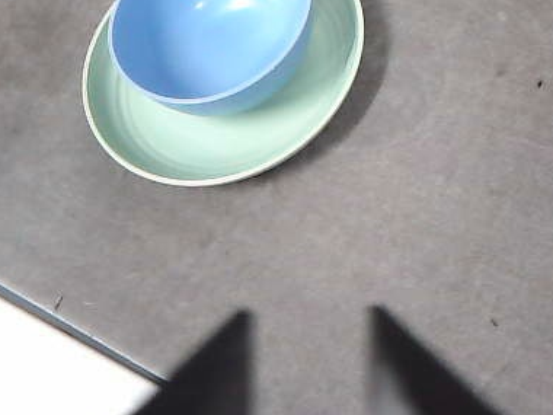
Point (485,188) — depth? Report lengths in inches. Approx. 14.8 inches.
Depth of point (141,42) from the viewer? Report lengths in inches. Approx. 17.3 inches.
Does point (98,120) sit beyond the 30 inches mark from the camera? No.
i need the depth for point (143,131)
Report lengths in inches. Approx. 18.1 inches.
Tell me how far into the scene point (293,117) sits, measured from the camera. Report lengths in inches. Approx. 16.7 inches.
